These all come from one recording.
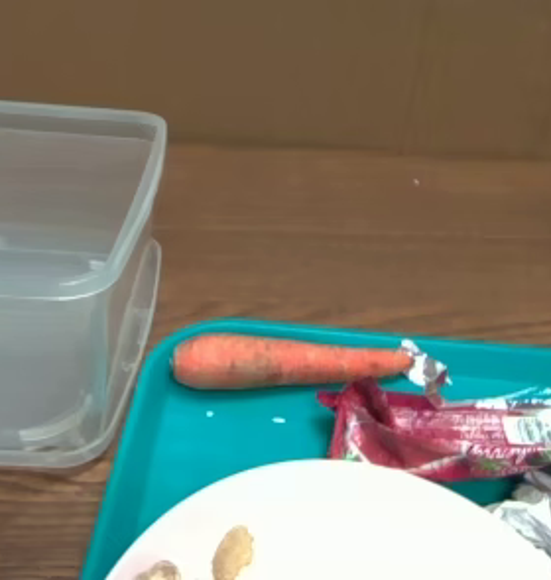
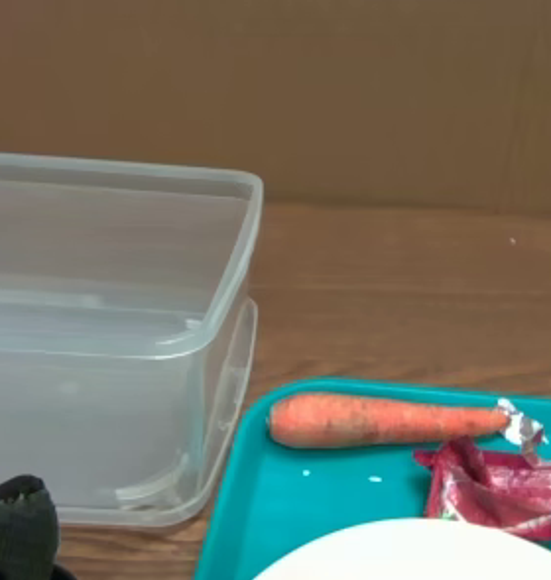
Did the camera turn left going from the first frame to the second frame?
yes
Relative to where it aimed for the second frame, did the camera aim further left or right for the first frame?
right
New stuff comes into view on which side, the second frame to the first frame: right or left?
right
